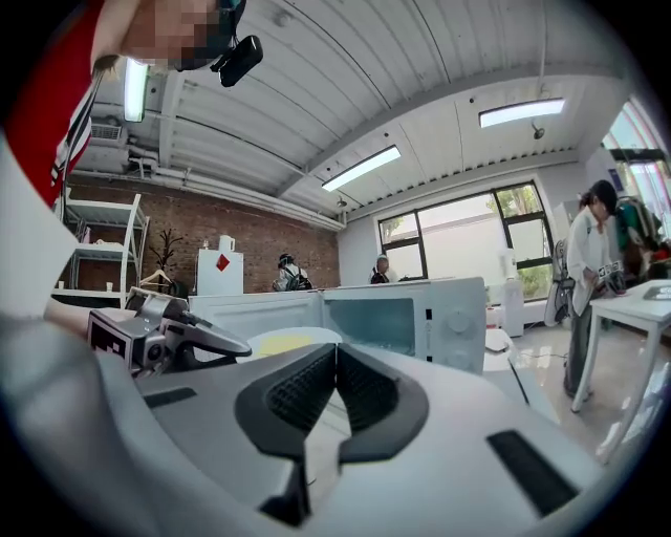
**What's farther from the viewpoint: point (x=310, y=271) or point (x=226, y=263)?**
point (x=310, y=271)

**What is the depth value of point (x=437, y=261)? Give it in m.**
2.71

**What's the z-distance of point (x=463, y=258) from the camera? Give it in m.**
2.41

**camera to point (x=416, y=199) longer than camera to point (x=303, y=321)? Write 1 for yes and 0 for no.**
1

**quick q: point (x=381, y=242) under 2 m from the cam? Write 1 for yes and 0 for no.**
0

